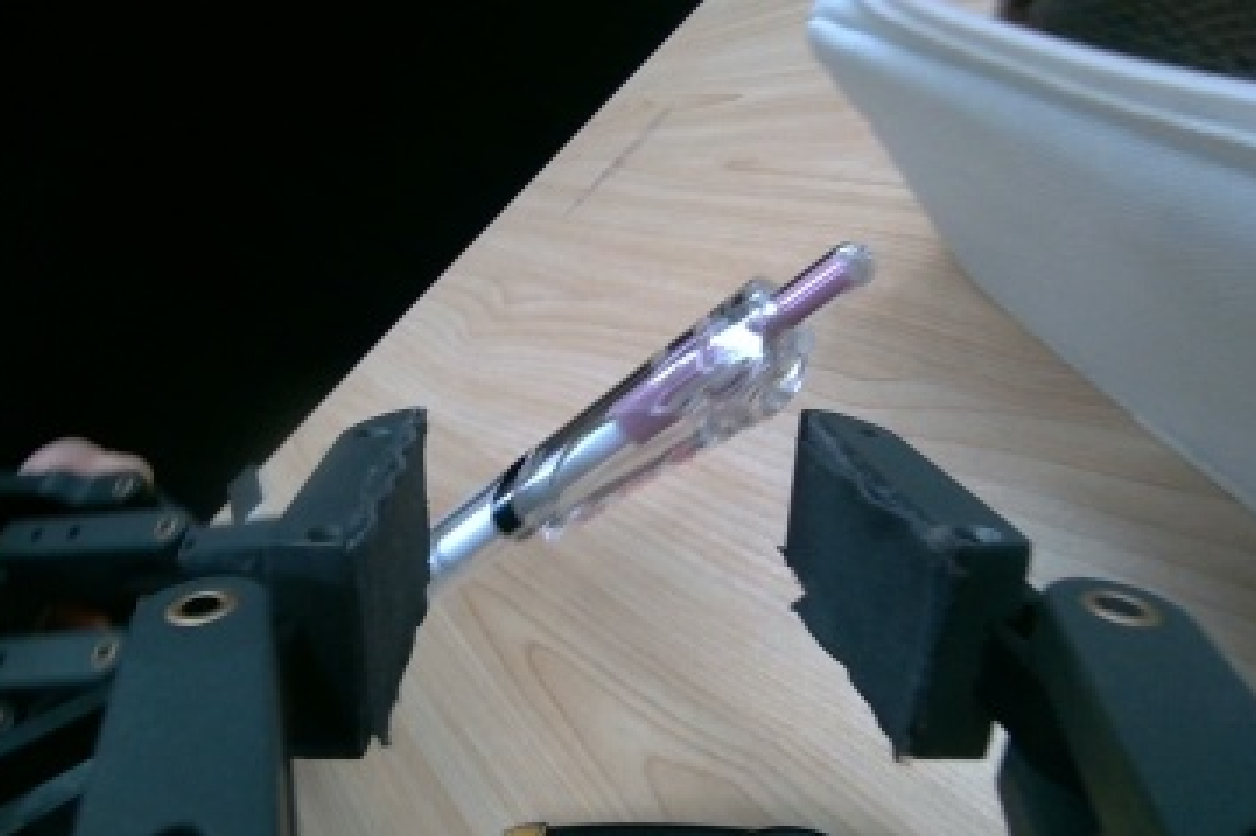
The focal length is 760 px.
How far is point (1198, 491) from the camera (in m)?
0.161
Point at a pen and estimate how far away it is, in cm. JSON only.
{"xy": [722, 376], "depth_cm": 9.7}
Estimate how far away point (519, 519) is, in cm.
11.9
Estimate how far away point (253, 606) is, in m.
0.062
